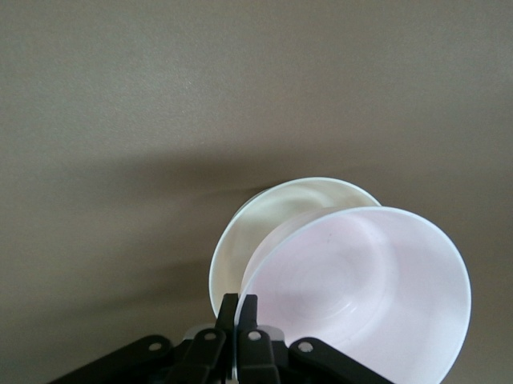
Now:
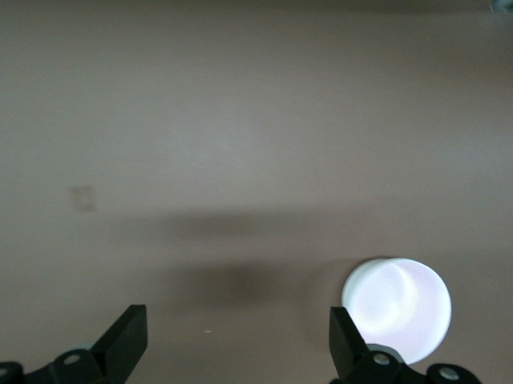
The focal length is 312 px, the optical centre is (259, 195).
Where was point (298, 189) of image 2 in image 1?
[97, 66]
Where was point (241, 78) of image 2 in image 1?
out of view
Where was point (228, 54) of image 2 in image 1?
out of view
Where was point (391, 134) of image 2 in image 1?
out of view
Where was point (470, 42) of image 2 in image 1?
out of view
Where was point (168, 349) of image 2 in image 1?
out of view
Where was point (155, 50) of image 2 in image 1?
out of view
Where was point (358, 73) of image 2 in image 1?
out of view
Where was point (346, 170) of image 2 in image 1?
[194, 18]
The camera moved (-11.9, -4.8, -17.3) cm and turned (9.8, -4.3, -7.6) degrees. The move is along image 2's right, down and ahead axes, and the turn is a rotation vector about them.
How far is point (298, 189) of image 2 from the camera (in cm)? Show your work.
Same point in image 1: (97, 66)
Lens distortion: small
Corrected for the turn = (97, 66) rotated by (-9.8, 4.3, 7.6) degrees = (147, 111)
Shift in x = 147 - 298 = -151 px
Pixels from centre = 147 - 259 = -112 px
Depth = (focal length · move right - pixels from centre · move ahead) / shift = (312 · (-11.9) - (-112) · (-17.3)) / (-151) = (-3712.8 - 1937.6) / (-151) = -5650.4 / (-151) = 37.4 cm
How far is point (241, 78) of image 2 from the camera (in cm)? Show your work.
Same point in image 1: out of view, so can't triangulate
Depth ≈ 35.8 cm
